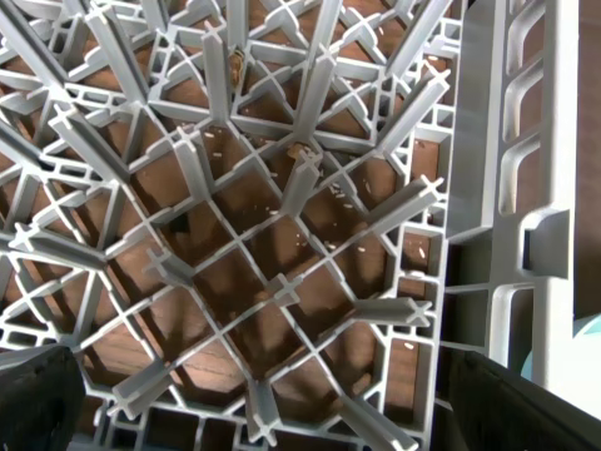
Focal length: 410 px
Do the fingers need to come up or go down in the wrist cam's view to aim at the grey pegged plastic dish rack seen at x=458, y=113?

up

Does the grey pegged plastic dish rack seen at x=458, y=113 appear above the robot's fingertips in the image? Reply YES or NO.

YES

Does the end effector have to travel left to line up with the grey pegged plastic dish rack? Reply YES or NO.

NO

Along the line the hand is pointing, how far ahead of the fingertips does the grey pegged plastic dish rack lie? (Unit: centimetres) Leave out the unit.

19.7

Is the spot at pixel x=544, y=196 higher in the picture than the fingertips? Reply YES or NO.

YES

